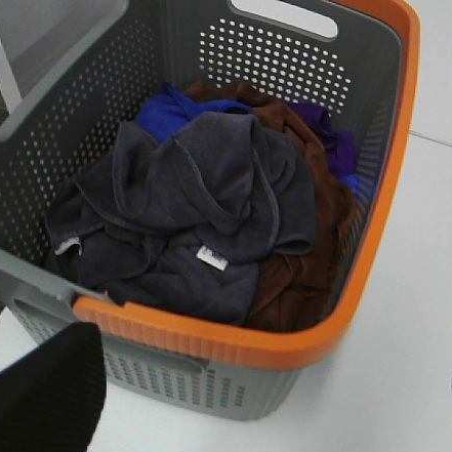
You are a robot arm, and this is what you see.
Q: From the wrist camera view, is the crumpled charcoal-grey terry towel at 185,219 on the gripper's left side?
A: yes
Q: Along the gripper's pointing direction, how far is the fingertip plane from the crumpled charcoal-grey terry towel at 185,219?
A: 11.4 inches
